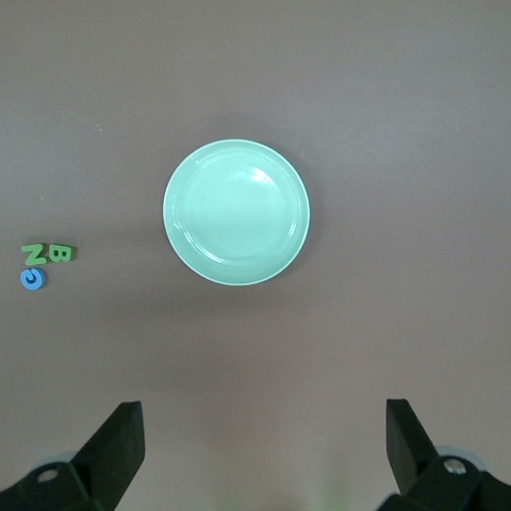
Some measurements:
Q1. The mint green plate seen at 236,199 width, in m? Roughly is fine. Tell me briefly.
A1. The mint green plate seen at 236,199 is roughly 0.20 m across.

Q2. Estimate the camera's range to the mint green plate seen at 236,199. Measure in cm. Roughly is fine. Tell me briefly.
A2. From the lens, the mint green plate seen at 236,199 is about 58 cm away.

